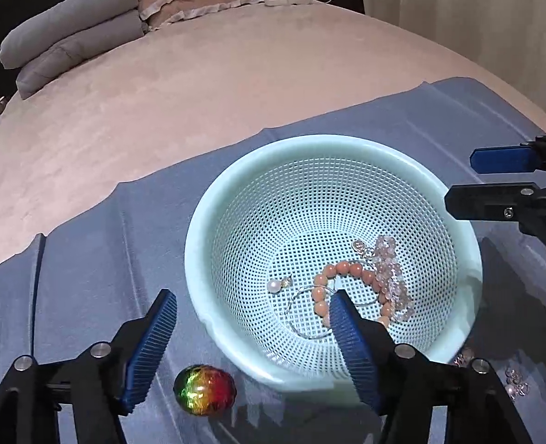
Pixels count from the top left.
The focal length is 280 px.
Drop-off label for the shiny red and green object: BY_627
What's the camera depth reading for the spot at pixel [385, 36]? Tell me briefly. Maybe 62.4 centimeters.
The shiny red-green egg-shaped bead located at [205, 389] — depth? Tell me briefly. 17.7 centimeters from the camera.
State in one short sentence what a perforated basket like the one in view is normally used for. It is normally used for holding or draining things, such as washed food.
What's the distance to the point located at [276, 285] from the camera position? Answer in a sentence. It's roughly 23.8 centimeters from the lens.
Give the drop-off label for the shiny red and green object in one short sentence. The drop-off label for the shiny red and green object is BY_627.
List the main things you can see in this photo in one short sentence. There is a pale green basket with beaded jewellery in it, a shiny red and green rounded object, dark cloth, a beige surface and black gripper parts.
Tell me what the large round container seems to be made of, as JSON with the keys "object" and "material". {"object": "large round container", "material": "plastic"}
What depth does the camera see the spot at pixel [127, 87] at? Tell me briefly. Estimated at 52.7 centimeters.
